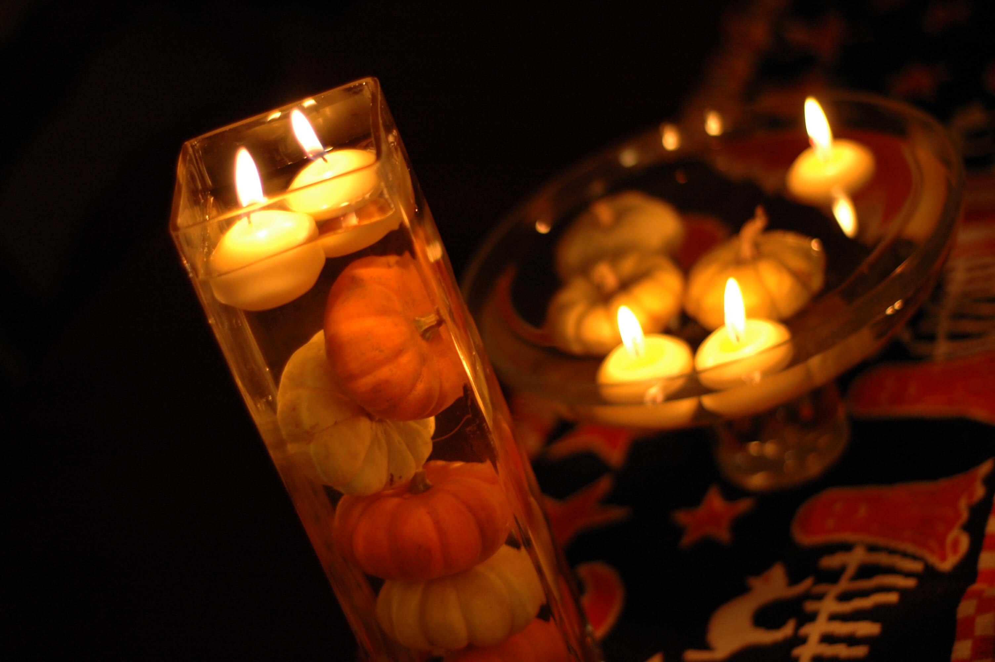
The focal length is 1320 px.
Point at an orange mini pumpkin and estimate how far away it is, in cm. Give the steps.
Position in the image: (426, 524)
Opposite edges: (338, 545), (507, 504)
Size in the image = sqrt((507 - 338)**2 + (545 - 504)**2) = 174 px
Real size ~ 7.7 cm
Depth = focal length * real size / size in the image = 1320 * 7.7 / 174 = 58.4 cm
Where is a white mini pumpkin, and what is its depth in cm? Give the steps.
Position in the image: (344, 429)
Opposite edges: (281, 377), (408, 479)
Size in the image = sqrt((408 - 281)**2 + (479 - 377)**2) = 163 px
Real size ~ 6.8 cm
Depth = focal length * real size / size in the image = 1320 * 6.8 / 163 = 55.1 cm
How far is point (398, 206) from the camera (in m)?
0.539
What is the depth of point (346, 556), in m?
0.593
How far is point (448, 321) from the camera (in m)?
0.565
